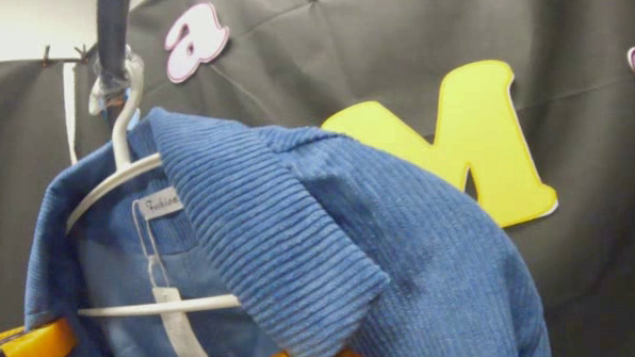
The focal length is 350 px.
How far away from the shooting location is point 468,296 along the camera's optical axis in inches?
4.38

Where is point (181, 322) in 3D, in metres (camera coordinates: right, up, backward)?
(-0.088, -0.103, -0.190)

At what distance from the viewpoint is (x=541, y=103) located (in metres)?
0.468

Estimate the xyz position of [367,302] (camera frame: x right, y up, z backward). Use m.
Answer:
(0.018, -0.049, -0.112)

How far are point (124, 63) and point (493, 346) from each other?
260mm

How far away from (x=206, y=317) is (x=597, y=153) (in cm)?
60.0

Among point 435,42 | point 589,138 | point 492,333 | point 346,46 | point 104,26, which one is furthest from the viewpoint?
point 346,46

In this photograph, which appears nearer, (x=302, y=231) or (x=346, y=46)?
(x=302, y=231)

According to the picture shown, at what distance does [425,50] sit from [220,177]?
1.818ft

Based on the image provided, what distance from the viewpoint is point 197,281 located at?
0.192 metres

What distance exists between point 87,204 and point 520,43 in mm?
657

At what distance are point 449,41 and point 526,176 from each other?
297 millimetres

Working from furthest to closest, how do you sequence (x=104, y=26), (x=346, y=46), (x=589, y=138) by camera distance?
(x=346, y=46), (x=589, y=138), (x=104, y=26)

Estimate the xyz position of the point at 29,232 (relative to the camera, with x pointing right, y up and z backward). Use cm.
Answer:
(-81.6, -14.7, -70.5)

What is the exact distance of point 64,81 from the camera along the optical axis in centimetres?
101.9

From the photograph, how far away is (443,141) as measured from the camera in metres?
0.524

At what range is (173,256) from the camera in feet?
0.651

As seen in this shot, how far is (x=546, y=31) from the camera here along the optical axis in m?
0.462

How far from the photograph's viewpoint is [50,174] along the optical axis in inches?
33.52

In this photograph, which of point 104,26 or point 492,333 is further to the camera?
point 104,26

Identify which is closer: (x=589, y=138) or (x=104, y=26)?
(x=104, y=26)

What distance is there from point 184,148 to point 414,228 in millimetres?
98

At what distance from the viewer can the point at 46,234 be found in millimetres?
175
